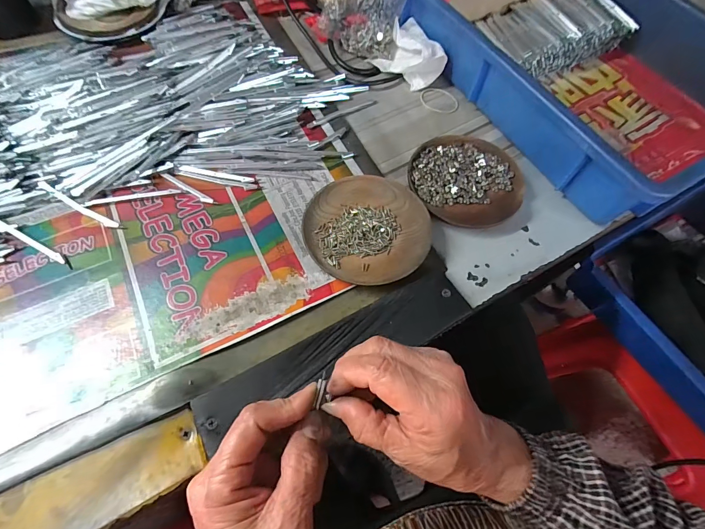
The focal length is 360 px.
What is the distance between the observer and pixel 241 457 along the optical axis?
0.190 meters

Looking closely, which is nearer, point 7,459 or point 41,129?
point 7,459

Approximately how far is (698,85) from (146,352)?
687 mm

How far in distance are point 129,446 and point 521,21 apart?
0.607 metres

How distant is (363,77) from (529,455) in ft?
1.397

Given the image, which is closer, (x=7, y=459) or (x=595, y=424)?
(x=7, y=459)

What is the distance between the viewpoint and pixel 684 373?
397mm

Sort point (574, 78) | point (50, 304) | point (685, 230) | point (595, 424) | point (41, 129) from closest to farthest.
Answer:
1. point (50, 304)
2. point (41, 129)
3. point (574, 78)
4. point (685, 230)
5. point (595, 424)

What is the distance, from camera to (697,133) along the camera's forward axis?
43.1cm

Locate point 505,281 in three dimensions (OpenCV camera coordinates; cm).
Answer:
(14.2, 1.6, 33.0)

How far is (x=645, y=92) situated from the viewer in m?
0.464

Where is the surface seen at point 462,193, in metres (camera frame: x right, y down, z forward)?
(0.112, -0.073, 0.362)

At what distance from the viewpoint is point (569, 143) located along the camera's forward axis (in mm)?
328

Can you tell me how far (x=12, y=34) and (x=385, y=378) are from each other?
613 mm

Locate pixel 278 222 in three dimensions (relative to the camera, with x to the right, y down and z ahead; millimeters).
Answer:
(-71, -41, 345)

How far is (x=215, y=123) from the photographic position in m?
0.373

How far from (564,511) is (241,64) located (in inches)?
18.71

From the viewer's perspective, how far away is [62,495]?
9.38 inches

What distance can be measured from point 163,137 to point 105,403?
0.827ft

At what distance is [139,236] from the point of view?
0.330 metres

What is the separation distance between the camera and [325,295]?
0.311 m

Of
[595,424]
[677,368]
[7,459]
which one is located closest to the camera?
[7,459]
